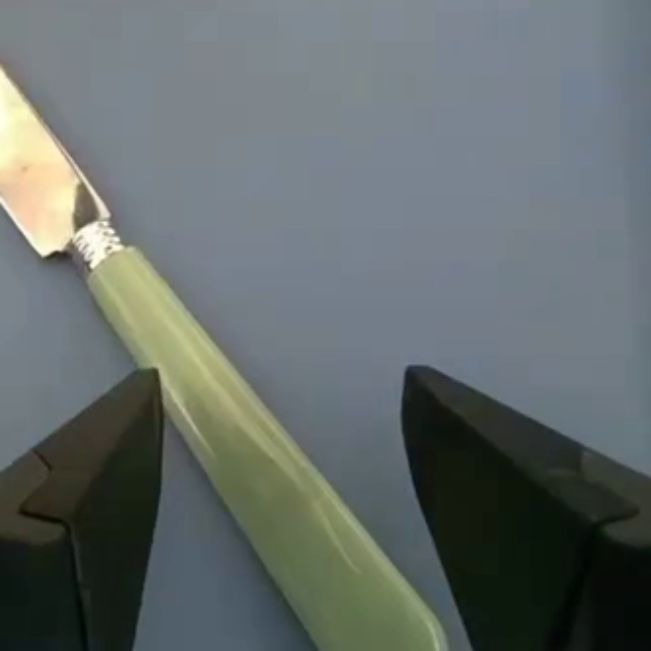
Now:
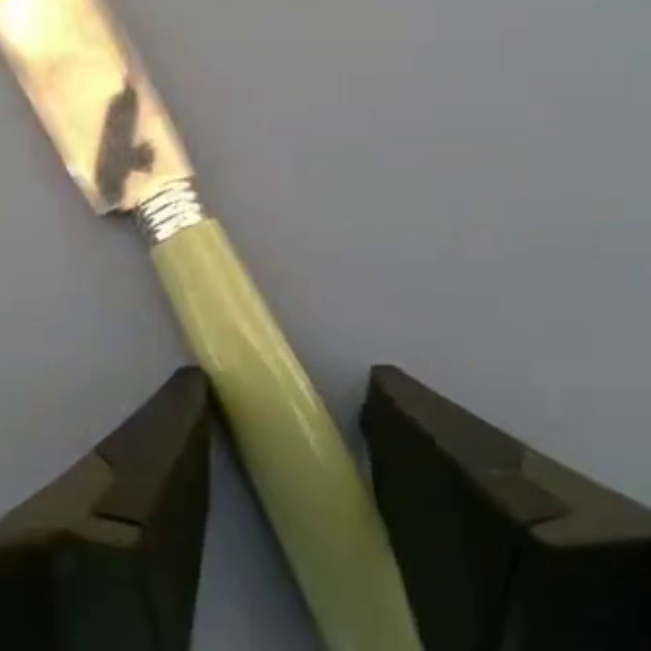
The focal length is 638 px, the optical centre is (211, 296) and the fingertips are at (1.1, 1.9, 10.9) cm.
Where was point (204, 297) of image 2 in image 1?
[136, 309]
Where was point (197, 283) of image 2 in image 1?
[127, 298]
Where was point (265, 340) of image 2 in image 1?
[196, 344]
